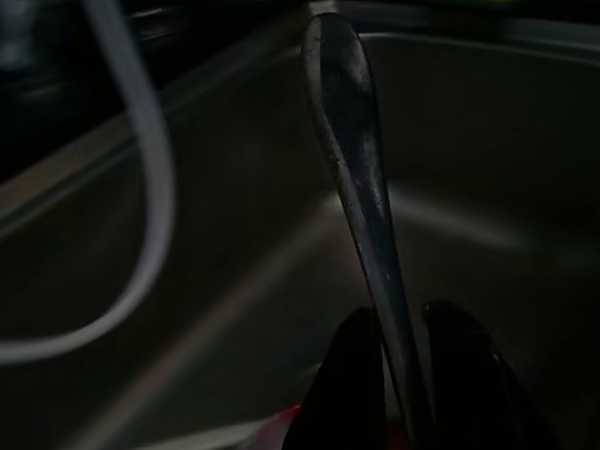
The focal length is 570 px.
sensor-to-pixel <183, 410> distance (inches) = 16.9
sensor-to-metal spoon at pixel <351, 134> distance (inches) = 4.0
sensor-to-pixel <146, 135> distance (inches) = 16.1
